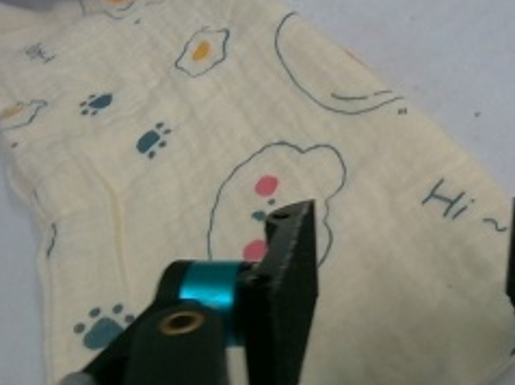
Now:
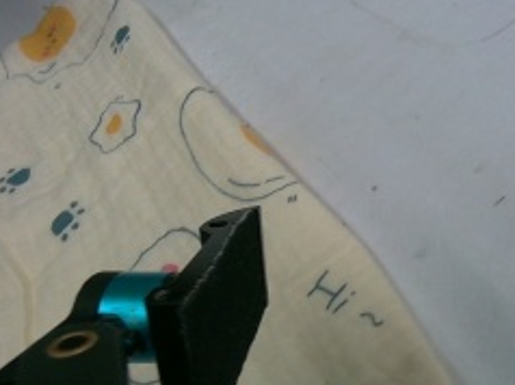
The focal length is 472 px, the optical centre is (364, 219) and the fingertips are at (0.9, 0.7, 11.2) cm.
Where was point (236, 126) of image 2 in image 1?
[339, 45]
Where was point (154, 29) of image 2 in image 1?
out of view
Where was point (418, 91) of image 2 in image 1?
out of view
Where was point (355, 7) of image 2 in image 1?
out of view
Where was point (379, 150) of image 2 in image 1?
[482, 77]
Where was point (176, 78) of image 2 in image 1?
[270, 5]
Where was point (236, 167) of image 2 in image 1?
[341, 82]
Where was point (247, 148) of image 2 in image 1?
[352, 64]
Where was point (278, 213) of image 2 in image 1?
[387, 123]
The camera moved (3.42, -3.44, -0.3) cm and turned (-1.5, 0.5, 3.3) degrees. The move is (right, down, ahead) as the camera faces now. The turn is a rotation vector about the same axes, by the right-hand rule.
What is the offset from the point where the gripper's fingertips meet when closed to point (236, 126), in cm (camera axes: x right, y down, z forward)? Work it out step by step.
In image 1: (339, 45)
Lens distortion: small
With the camera's turn undone = (339, 45) rotated by (1.5, -0.5, -3.3) degrees = (324, 33)
Disparity in y = 33 - 126 = -93 px
Pixels from centre = 33 - 219 = -186 px
Depth = (focal length × move down - pixels from centre × move ahead) / disparity = (472 × (-3.44) - (-186) × (-0.3)) / (-93) = (-1623.68 - 55.8) / (-93) = -1679.48 / (-93) = 18.1 cm
Right of the camera = (x - centre x) × depth / focal length = (236 - 364) × 18.1 / 472 = -4.9 cm
Down from the camera = (y - centre y) × depth / focal length = (126 - 219) × 18.1 / 472 = -3.6 cm
Offset = (right, down, depth) - fingertips = (-4.9, -3.6, 18.1) - (0.9, 0.7, 11.2) = (-5.8, -4.3, 6.9) cm
Would the fingertips close on that exact spot? no
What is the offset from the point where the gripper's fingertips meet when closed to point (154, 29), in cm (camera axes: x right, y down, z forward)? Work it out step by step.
In image 1: out of view, so can't triangulate
Estimated depth ≈ 23.8 cm
Right of the camera ≈ -10.7 cm
Down from the camera ≈ -9.7 cm
Offset = (right, down, depth) - fingertips = (-10.7, -9.7, 23.8) - (0.9, 0.7, 11.2) = (-11.6, -10.4, 12.6) cm
Would the fingertips close on that exact spot? no
